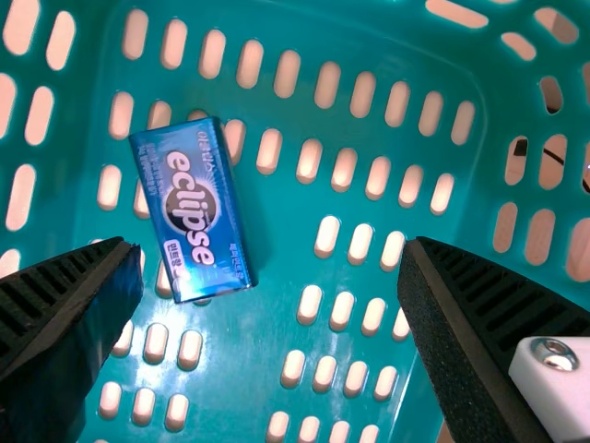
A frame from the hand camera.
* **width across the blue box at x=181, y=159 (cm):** 4
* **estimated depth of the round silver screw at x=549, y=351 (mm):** 61
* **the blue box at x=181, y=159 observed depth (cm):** 16
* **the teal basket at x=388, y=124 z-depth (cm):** 18
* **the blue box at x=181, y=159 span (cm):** 8
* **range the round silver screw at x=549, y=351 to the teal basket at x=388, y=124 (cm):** 14
